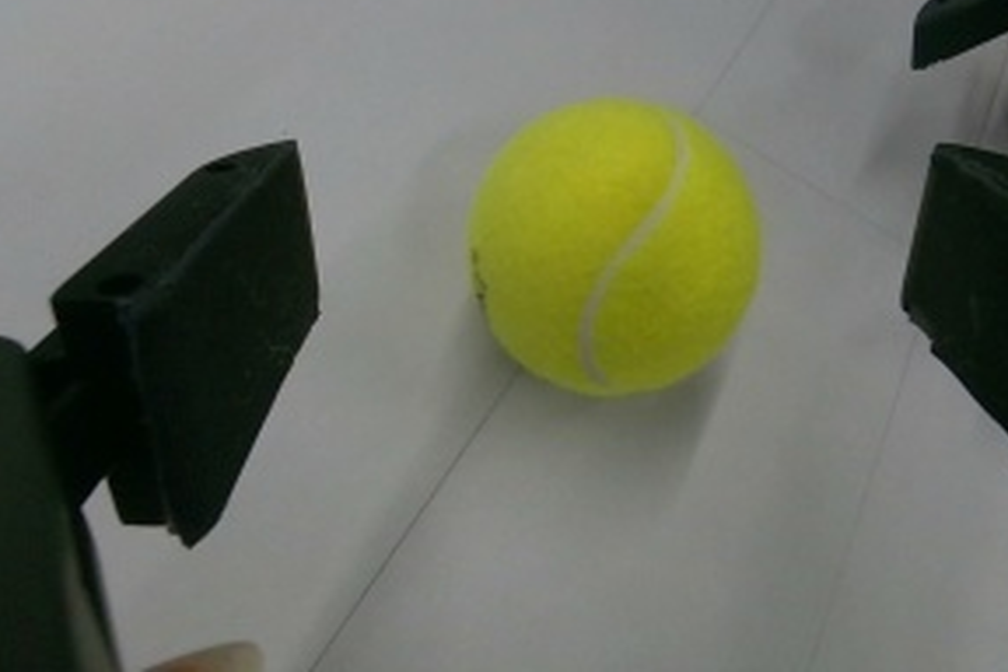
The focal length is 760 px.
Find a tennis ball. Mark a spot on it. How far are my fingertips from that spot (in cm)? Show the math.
Where the fingertips would meet: pixel (597, 219), depth ≈ 10.8 cm
Tennis ball: pixel (610, 208), depth ≈ 14.6 cm
Forward = object depth − fingertip depth = 14.6 − 10.8 = 3.8 cm
Right of the fingertips ≈ 0.4 cm
Down from the fingertips ≈ -0.4 cm
Total distance = √(forward² + right² + down²) = √(3.8² + 0.4² + (-0.4)²) = 3.8 cm
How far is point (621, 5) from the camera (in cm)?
27.4
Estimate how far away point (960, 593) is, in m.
0.188
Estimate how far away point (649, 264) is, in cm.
14.6
